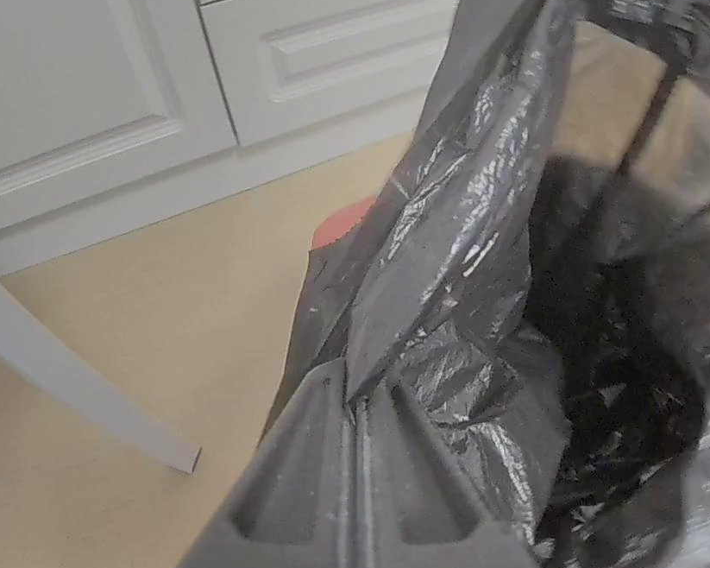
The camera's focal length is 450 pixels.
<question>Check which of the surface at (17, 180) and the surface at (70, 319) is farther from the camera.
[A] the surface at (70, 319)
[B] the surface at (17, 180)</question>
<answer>[A]</answer>
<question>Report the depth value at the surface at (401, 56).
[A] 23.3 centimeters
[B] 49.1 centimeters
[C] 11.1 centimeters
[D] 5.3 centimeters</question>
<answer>[B]</answer>
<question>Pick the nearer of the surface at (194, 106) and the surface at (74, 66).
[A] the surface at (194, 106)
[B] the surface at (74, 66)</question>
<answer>[B]</answer>
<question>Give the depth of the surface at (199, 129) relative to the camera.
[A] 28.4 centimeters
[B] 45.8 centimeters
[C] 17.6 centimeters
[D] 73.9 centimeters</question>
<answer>[B]</answer>
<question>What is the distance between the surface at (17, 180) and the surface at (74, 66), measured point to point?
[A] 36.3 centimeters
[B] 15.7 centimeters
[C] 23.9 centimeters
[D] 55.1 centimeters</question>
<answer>[B]</answer>
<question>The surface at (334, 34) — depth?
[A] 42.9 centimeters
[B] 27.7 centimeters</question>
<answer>[A]</answer>
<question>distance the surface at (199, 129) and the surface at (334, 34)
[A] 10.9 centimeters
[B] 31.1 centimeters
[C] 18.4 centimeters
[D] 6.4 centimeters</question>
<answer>[C]</answer>
